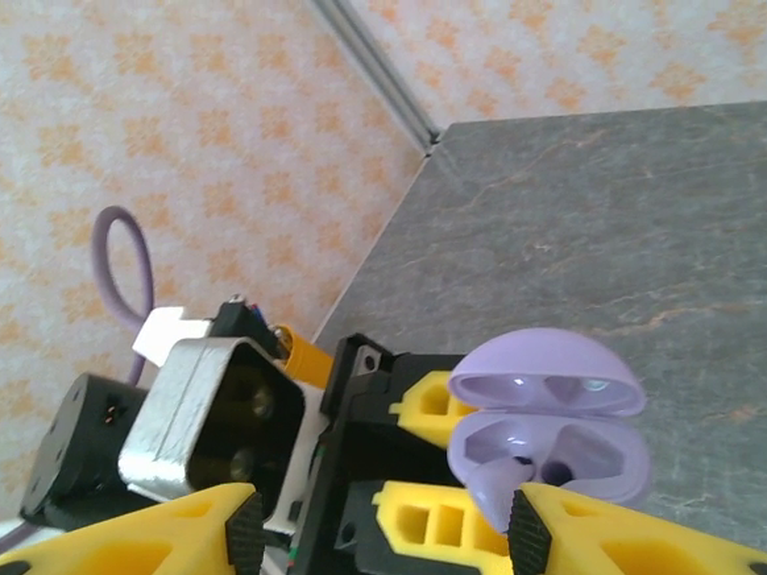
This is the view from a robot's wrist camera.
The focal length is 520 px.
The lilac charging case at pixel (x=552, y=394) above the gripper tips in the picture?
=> yes
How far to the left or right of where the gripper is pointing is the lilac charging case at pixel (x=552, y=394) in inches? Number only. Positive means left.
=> -1.7
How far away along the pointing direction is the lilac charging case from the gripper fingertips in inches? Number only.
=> 1.6
